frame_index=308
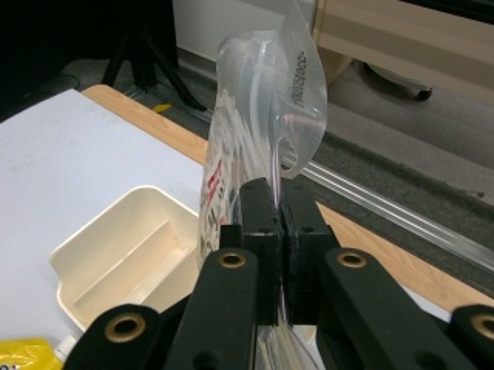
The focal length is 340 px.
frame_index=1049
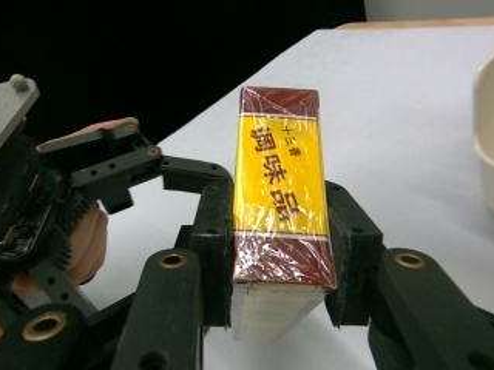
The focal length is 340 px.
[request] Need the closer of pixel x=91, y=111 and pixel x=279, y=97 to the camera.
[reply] pixel x=279, y=97
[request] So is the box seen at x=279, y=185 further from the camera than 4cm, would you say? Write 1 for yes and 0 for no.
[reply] 1
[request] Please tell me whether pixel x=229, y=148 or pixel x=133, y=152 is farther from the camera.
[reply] pixel x=229, y=148
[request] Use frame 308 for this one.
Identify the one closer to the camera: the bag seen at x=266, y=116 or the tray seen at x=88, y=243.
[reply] the bag
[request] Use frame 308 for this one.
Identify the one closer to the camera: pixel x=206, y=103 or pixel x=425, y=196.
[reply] pixel x=425, y=196
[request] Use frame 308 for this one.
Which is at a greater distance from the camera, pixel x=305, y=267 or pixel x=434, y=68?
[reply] pixel x=434, y=68
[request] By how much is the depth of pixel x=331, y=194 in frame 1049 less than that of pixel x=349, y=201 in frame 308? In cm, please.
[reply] 115cm
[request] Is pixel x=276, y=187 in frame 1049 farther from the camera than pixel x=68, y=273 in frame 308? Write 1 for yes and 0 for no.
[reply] 0
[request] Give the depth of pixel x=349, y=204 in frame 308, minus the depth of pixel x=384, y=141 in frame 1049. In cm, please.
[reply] 94cm
